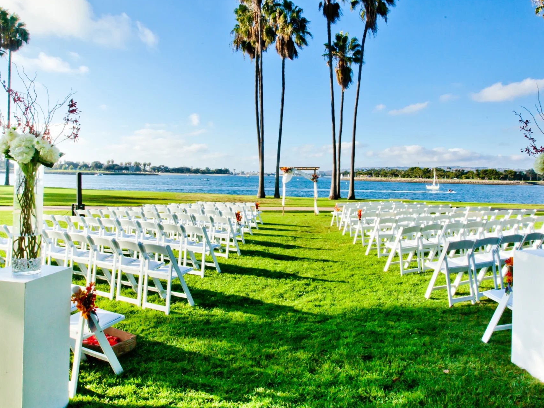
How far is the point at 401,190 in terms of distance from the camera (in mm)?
75112

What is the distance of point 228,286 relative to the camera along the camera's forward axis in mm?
6027

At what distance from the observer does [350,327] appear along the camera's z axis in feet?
14.1

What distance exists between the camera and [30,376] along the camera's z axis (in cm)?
260

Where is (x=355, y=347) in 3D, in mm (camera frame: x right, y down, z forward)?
(851, 1431, 3755)

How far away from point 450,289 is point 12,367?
4749 mm

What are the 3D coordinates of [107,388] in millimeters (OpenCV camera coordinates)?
(-1303, 1458, 3157)

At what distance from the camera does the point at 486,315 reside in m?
4.58

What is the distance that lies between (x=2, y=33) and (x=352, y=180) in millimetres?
35516

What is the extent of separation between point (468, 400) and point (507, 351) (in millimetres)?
1109

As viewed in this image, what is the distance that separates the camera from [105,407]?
9.51 ft

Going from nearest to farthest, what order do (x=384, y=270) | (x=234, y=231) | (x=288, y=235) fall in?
(x=384, y=270) < (x=234, y=231) < (x=288, y=235)

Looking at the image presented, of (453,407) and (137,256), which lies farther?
(137,256)

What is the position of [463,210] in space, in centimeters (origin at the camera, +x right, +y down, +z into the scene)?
(702, 21, 1295)

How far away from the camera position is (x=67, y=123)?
5.92m

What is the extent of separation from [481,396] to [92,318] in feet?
10.4

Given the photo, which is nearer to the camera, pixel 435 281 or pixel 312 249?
pixel 435 281

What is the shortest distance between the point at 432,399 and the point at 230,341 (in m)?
2.02

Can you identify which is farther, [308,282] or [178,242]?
[178,242]

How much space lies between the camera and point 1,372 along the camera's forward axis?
101 inches

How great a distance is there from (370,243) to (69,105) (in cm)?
639

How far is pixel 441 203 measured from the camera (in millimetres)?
25514

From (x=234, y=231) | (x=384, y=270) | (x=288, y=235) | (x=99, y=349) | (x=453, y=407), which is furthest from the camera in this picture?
(x=288, y=235)
